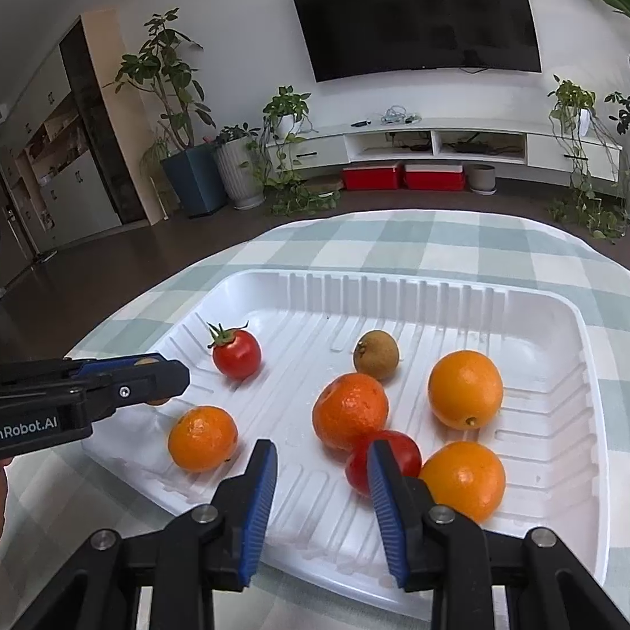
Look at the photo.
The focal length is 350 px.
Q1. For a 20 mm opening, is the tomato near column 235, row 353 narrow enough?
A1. No

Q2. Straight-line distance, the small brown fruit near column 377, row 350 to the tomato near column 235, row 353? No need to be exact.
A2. 86 mm

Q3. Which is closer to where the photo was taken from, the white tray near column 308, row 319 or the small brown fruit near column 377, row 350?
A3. The small brown fruit

